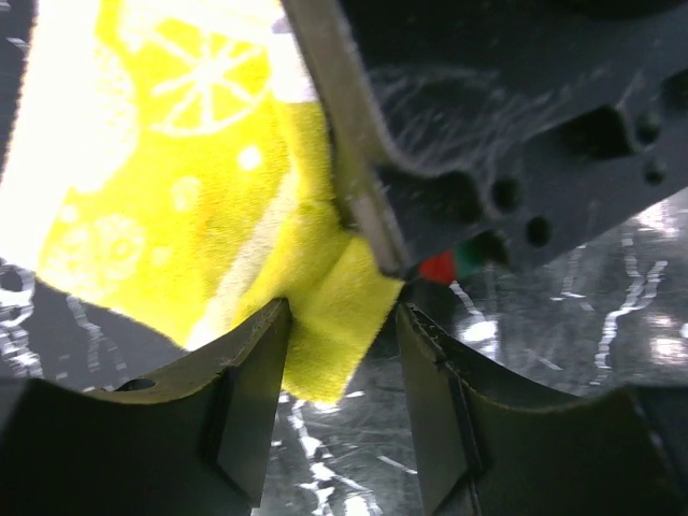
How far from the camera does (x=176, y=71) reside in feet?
0.467

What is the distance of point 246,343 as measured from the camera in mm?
102

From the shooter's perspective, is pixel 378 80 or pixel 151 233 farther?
pixel 151 233

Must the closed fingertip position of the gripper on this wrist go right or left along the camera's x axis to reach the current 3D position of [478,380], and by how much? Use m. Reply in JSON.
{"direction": "right", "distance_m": 0.028}

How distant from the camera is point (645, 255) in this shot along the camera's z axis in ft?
0.476

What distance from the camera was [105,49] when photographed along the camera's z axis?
0.467ft

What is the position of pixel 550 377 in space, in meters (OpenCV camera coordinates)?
(0.078, 0.044, 0.158)

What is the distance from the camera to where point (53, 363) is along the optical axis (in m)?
0.189

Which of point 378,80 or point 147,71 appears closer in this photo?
point 378,80

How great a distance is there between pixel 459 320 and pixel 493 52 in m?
0.130

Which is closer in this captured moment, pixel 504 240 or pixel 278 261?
pixel 504 240

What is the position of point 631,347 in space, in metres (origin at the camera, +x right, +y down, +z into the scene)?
(0.105, 0.031, 0.152)

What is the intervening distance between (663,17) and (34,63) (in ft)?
0.609

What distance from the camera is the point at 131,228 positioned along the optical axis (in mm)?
151

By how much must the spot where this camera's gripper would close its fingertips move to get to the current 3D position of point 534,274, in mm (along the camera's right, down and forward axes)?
(71, -15, 2)

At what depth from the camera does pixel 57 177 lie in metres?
0.153

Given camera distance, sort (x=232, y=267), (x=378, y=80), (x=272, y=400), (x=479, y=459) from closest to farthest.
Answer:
(x=378, y=80) < (x=479, y=459) < (x=272, y=400) < (x=232, y=267)

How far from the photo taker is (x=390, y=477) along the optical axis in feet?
0.575

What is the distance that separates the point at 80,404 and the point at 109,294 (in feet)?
0.421

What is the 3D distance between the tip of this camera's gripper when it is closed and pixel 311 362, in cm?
2.0

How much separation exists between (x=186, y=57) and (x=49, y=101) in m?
0.054

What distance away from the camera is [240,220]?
0.482ft

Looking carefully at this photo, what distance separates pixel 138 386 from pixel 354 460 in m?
0.126

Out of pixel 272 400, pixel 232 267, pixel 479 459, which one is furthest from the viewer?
pixel 232 267

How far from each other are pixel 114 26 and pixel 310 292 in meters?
0.112

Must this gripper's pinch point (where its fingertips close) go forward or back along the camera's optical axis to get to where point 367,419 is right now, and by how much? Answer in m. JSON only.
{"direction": "forward", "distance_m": 0.022}

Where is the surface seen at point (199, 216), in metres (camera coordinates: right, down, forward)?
(-0.052, -0.016, 0.148)
